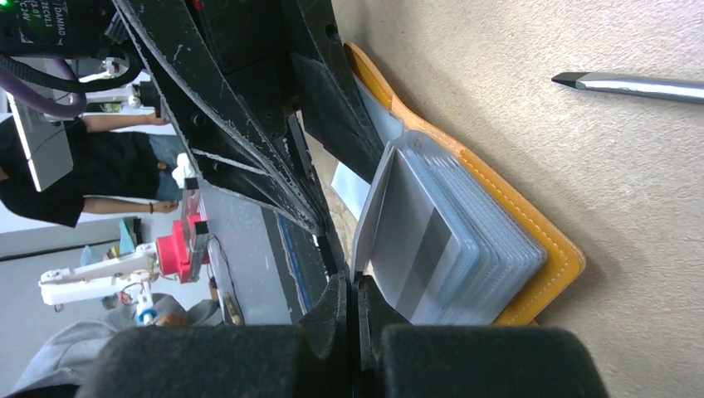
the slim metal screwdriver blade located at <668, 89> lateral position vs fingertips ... right by 82 millimetres
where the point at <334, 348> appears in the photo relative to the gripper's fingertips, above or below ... below
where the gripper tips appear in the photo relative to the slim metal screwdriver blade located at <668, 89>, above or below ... below
